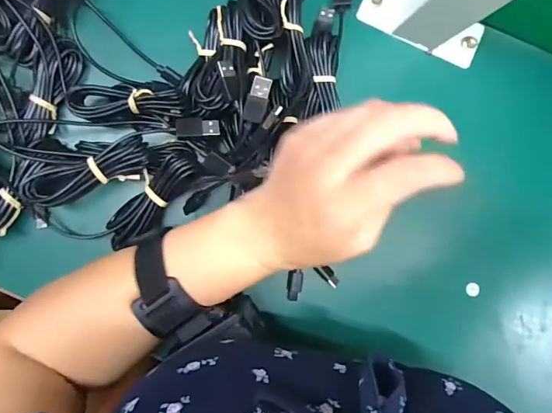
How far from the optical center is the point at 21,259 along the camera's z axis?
32.9 cm

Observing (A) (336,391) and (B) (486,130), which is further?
(B) (486,130)

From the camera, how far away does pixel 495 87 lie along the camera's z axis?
1.314ft

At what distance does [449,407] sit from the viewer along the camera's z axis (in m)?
0.254

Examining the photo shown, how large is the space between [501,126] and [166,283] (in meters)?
0.322

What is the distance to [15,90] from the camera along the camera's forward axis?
0.303 metres

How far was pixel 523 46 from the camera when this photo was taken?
1.271 ft

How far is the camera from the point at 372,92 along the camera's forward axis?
1.243 feet

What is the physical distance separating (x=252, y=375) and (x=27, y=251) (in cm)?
20.5

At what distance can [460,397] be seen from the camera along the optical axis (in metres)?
0.263

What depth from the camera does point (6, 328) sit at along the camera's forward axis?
0.908ft

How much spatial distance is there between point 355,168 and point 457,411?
0.138 metres

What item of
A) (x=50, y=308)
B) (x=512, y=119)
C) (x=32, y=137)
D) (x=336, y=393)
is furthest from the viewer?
(x=512, y=119)

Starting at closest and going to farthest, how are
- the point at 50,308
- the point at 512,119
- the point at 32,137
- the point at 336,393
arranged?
the point at 336,393 < the point at 50,308 < the point at 32,137 < the point at 512,119

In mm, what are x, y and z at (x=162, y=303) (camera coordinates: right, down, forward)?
(-71, 58, 273)

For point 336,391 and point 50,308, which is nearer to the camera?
point 336,391

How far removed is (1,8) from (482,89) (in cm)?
39.6

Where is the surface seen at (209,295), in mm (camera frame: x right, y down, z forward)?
(-42, 52, 271)

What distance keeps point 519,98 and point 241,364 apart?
0.332 metres

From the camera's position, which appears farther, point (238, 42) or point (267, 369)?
point (238, 42)

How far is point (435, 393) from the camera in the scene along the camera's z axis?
0.261 meters

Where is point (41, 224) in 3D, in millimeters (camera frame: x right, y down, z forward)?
(-179, 13, 323)

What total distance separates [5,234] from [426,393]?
0.290 metres
